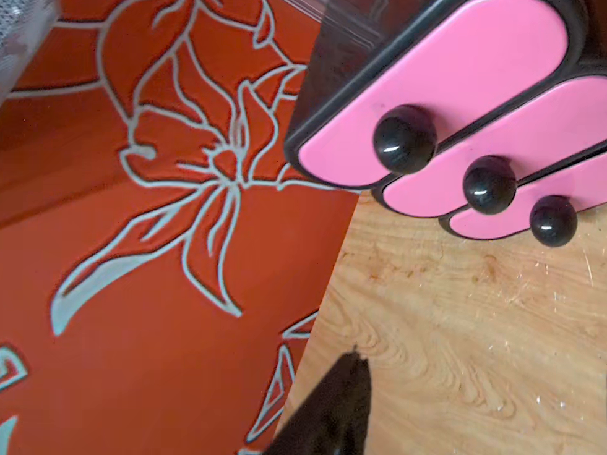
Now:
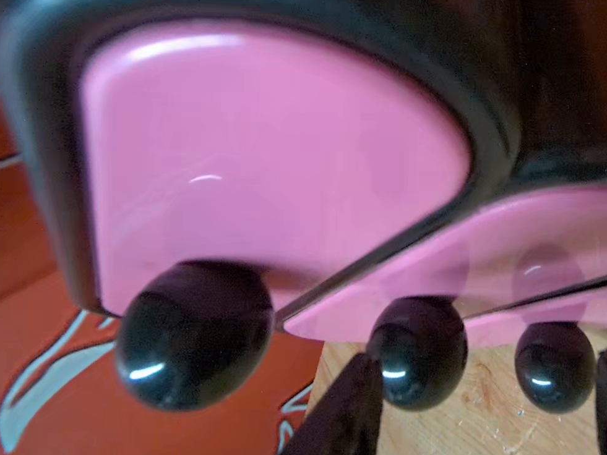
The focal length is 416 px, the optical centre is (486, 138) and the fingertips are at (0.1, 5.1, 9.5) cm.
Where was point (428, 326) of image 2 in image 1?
[499, 171]
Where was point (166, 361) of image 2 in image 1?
[399, 145]
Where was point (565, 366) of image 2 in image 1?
[560, 219]
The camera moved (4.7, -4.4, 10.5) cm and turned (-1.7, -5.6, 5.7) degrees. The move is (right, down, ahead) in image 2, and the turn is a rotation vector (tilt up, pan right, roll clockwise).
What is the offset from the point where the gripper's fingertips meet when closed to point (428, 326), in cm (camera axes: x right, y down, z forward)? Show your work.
In image 1: (499, 171)
Lens distortion: small
With the camera's turn undone = (499, 171) rotated by (1.7, 5.6, -5.7) degrees = (542, 155)
Parallax in y = 155 − 326 = -171 px
Pixels from centre = 155 − 138 = 17 px
Depth = (focal length × move down − pixels from centre × move ahead) ÷ parallax = (416 × (-4.4) − 17 × 10.5) ÷ (-171) = (-1830.4 − 178.5) ÷ (-171) = -2008.9 ÷ (-171) = 11.7 cm
Right of the camera ≈ -1.6 cm
Down from the camera ≈ 5.0 cm
From the fingertips = (right, down, depth) − fingertips = (-1.6, 5.0, 11.7) − (0.1, 5.1, 9.5) = (-1.7, -0.1, 2.2) cm
Is that point where the fingertips would close? no
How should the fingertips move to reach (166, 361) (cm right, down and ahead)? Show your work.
In image 1: (399, 145)
Lens distortion: small
With the camera's turn undone = (399, 145) rotated by (1.7, 5.6, -5.7) degrees = (441, 139)
Parallax in x = 441 − 166 = 275 px
Pixels from centre = 441 − 486 = -45 px
Depth = (focal length × move right − pixels from centre × move ahead) ÷ parallax = (416 × 4.7 − (-45) × 10.5) ÷ 275 = (1955.2 − (-472.5)) ÷ 275 = 2427.7 ÷ 275 = 8.8 cm
Right of the camera ≈ -6.8 cm
Down from the camera ≈ 4.5 cm
From the fingertips = (right, down, depth) − fingertips = (-6.8, 4.5, 8.8) − (0.1, 5.1, 9.5) = (-6.9, -0.6, -0.7) cm
Is that point where the fingertips would close? no
